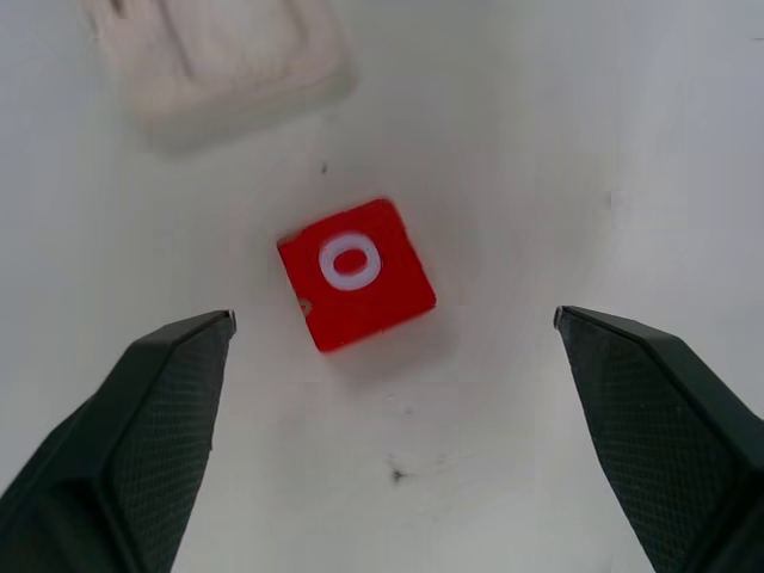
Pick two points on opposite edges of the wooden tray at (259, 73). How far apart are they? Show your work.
Real span: about 7.7 cm
Endpoints: (111, 73), (352, 73)
Span in the image = 352 - 111 = 241 px
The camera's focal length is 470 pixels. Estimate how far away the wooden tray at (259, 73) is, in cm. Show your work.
Depth = focal length * real span / span in the image = 470 * 7.7 / 241 = 15.0 cm
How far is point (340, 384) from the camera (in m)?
0.140
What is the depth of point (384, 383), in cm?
14.1
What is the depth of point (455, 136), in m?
0.165
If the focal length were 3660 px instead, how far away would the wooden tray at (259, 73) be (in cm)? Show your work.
Depth = focal length * real span / span in the image = 3660 * 7.7 / 241 = 116.9 cm
